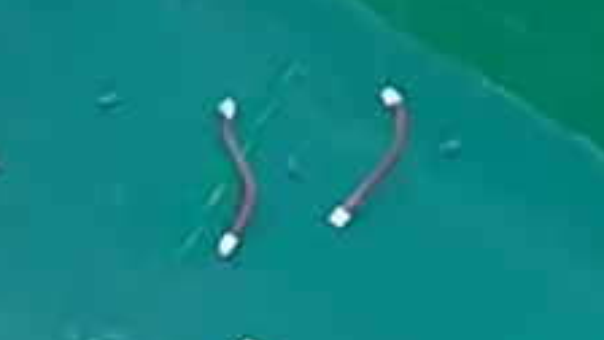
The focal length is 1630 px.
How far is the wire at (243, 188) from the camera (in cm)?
46.3
